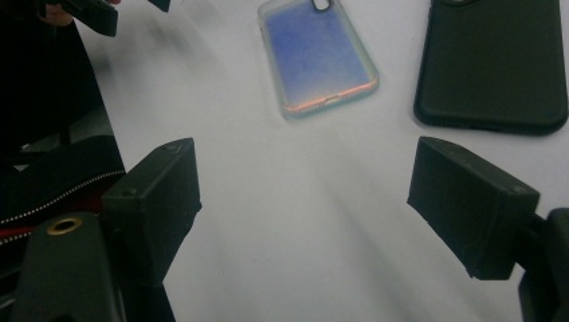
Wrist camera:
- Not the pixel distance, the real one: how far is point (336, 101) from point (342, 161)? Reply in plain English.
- The distance from point (336, 101) to point (342, 161) is 5.1 cm.
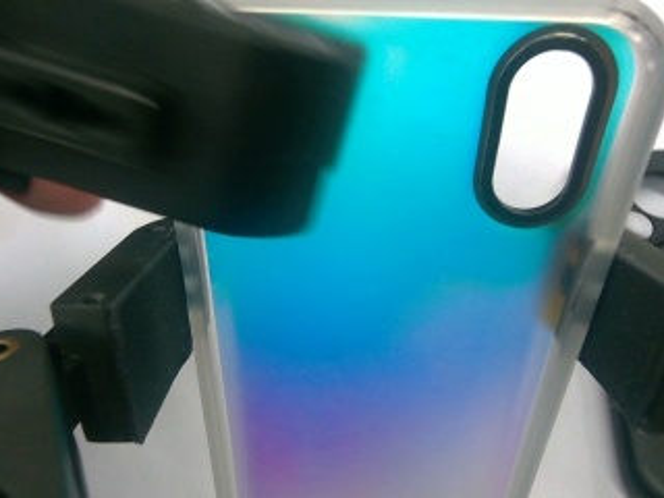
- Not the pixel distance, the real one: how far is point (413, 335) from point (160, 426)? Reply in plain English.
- The distance from point (413, 335) to point (160, 426) is 16.3 cm.
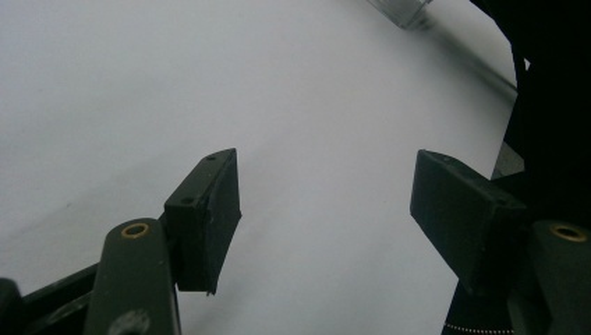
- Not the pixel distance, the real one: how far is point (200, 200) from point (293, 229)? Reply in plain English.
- The distance from point (200, 200) to point (293, 229) is 10.6 cm.
